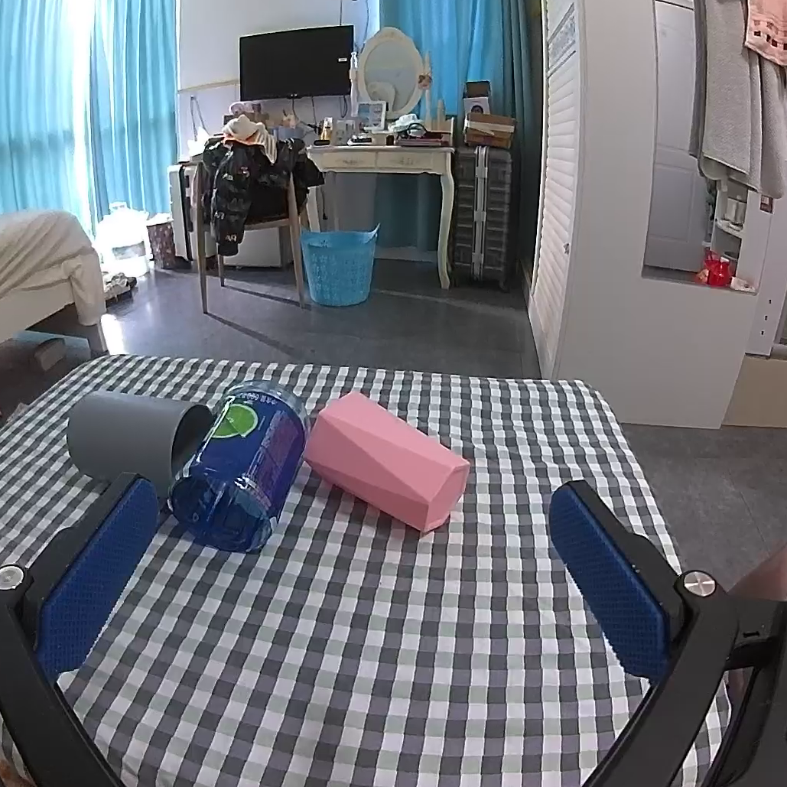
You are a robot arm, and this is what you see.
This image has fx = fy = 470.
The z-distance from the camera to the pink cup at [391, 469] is 279 millimetres.
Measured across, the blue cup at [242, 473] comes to 61 millimetres.
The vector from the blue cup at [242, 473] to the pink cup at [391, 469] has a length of 89 millimetres.
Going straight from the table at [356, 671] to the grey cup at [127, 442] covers 203 millimetres.
